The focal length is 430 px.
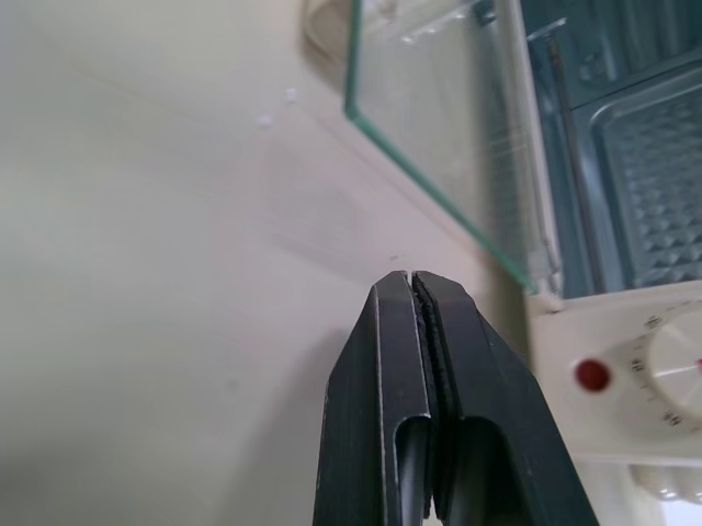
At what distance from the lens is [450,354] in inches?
2.51

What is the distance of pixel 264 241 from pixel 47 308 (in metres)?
0.051

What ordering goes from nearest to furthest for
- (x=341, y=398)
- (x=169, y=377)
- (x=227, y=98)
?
1. (x=341, y=398)
2. (x=169, y=377)
3. (x=227, y=98)

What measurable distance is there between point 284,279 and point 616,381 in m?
0.150

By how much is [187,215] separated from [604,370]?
17.7cm

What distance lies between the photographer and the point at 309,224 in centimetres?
12.7

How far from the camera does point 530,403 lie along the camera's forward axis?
0.060 m

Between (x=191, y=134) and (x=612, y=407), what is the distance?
0.191 meters

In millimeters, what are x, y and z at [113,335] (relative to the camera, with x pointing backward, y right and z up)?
(-79, -43, -13)

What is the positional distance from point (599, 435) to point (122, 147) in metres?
0.209

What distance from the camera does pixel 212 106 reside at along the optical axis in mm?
110

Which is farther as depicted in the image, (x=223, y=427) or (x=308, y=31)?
(x=308, y=31)

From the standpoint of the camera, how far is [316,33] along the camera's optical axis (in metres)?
0.154

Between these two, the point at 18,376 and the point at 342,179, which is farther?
the point at 342,179

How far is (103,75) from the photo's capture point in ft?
0.293

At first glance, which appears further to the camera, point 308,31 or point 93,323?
point 308,31

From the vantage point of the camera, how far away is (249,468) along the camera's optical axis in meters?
0.092

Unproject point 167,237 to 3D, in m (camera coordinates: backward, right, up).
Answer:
(-0.091, -0.038, 0.005)

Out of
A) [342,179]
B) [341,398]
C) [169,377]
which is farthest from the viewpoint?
[342,179]

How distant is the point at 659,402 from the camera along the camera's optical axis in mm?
169

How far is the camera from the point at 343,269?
0.135 m

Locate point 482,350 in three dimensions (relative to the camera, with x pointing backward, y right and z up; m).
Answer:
(-0.066, 0.021, -0.013)

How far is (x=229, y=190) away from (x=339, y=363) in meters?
0.058
